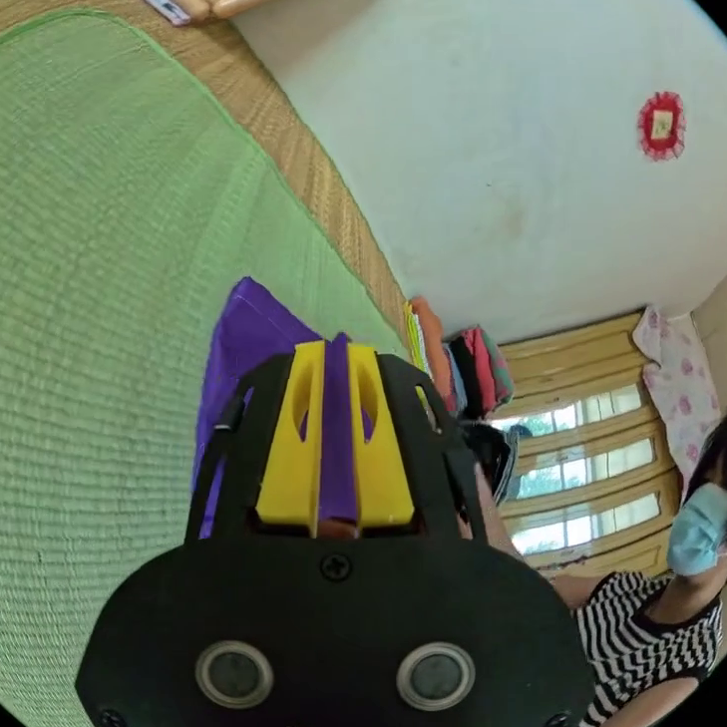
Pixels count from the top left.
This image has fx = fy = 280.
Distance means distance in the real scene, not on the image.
The spot at pixel (407, 518) and the spot at pixel (131, 155): distance? Answer in a sentence.
It's about 26.6 cm.
Tell me the distance from the camera to the spot at pixel (475, 410). Tell me briefly.
Maybe 129.6 cm.
Of the spot at pixel (407, 518) and the spot at pixel (441, 291), which sits deeper in the scene? Answer in a sentence.
That would be the spot at pixel (441, 291).
The spot at pixel (531, 345) and the spot at pixel (441, 291): distance? Tell me briefly.
Roughly 94.3 cm.
What depth does the camera see the spot at pixel (302, 269) at? Tell me briefly.
Close to 34.8 cm.
From where this photo was taken, how far away is the spot at pixel (531, 345)? Tell me briefly.
162.4 cm or so.
Range to the spot at pixel (506, 161)? Tell me briefly.
53.2 cm from the camera.
